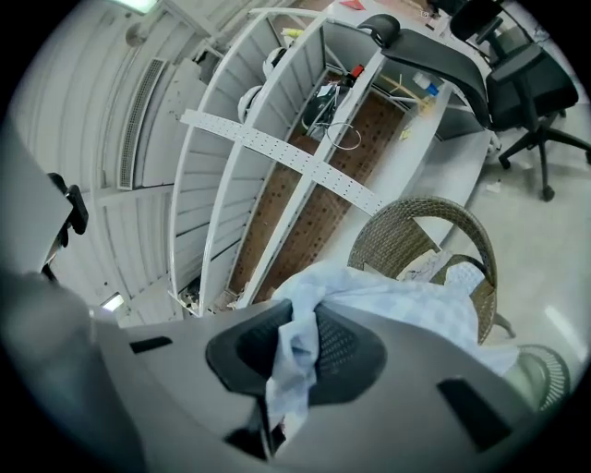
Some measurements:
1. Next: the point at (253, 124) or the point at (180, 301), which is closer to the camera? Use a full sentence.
In the comparison between the point at (253, 124) and the point at (180, 301), the closer to the camera is the point at (253, 124).
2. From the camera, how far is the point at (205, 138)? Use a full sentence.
Looking through the camera, the point at (205, 138) is about 31.5 inches away.
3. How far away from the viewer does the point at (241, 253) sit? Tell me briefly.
The point at (241, 253) is at a depth of 66.0 inches.
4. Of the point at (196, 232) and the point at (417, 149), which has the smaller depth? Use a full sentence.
Between the point at (196, 232) and the point at (417, 149), the lens is nearest to the point at (417, 149).
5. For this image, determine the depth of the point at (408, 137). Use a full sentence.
In camera coordinates, the point at (408, 137) has a depth of 25.1 inches.
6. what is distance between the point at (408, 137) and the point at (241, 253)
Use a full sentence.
The Euclidean distance from the point at (408, 137) to the point at (241, 253) measures 77.7 inches.
